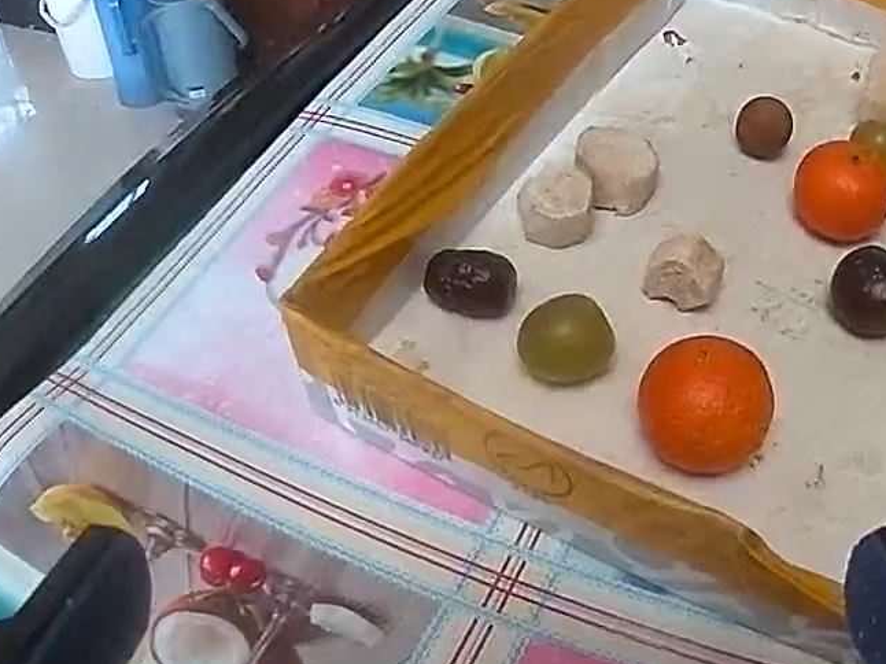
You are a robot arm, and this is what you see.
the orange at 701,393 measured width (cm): 3.4
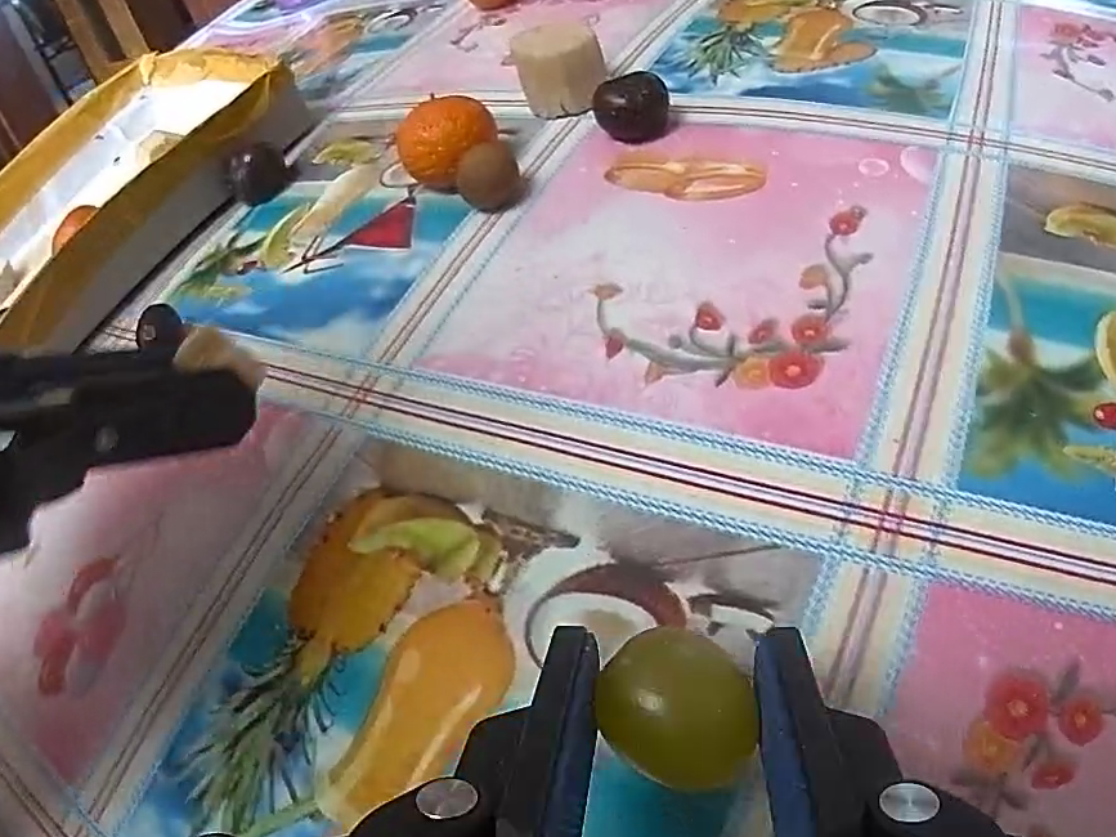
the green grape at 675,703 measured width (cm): 2.5
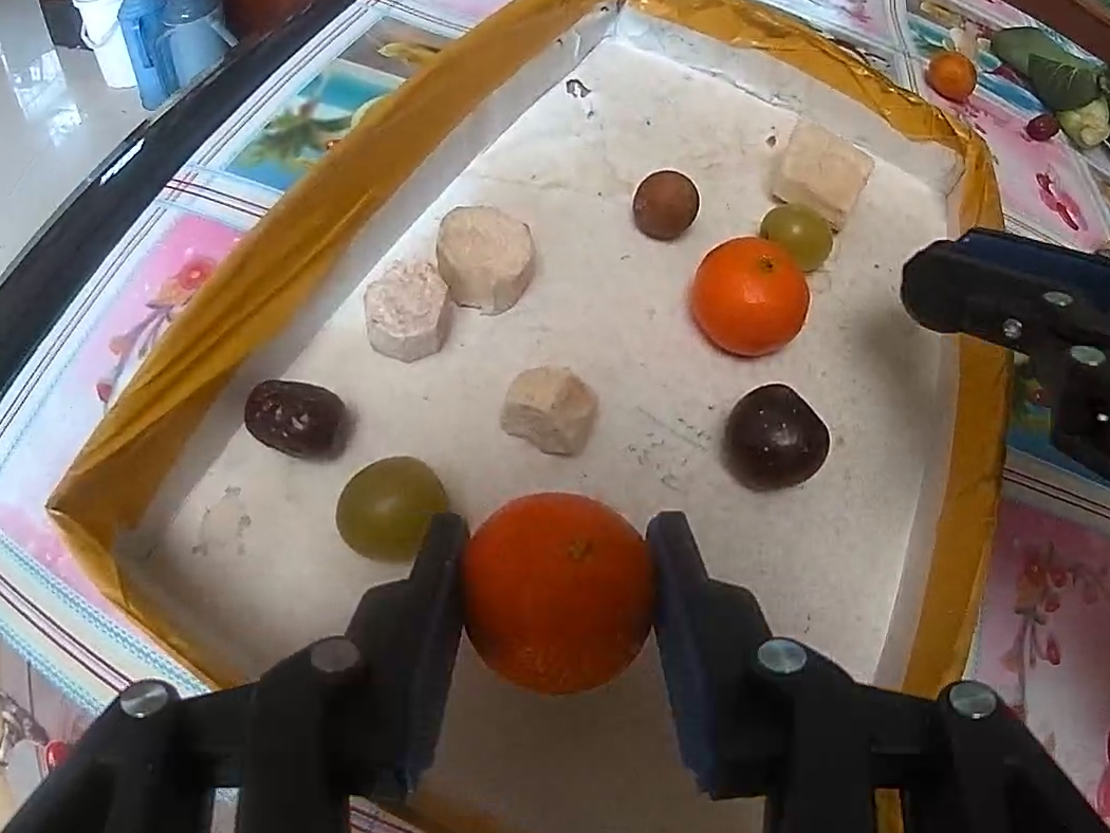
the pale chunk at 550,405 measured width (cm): 2.3
